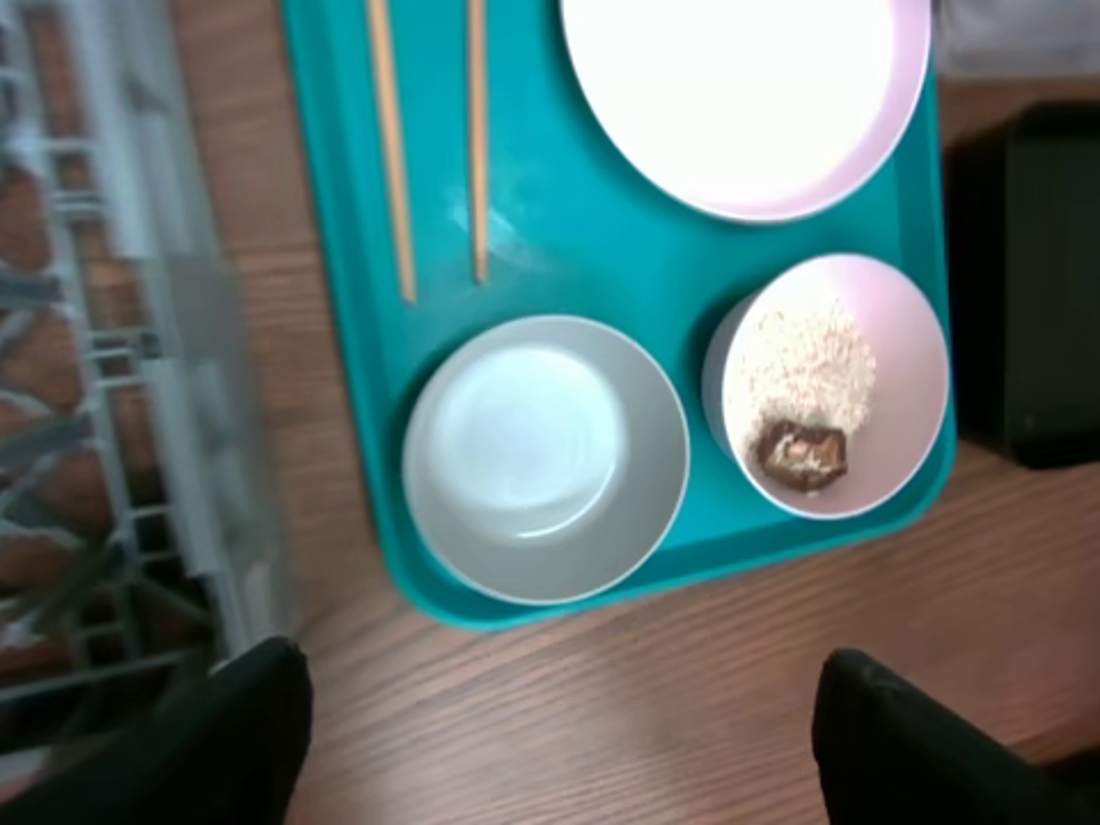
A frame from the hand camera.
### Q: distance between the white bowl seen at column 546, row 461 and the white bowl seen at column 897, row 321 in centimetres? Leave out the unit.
18.4

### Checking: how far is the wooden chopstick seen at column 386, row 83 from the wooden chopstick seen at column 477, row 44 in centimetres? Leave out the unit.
4.3

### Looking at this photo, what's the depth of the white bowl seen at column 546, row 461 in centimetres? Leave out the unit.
34.9

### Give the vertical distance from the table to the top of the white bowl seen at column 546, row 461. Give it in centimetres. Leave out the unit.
4.4

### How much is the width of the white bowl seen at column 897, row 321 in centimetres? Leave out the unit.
11.5

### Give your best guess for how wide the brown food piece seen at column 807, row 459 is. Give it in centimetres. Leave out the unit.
3.0

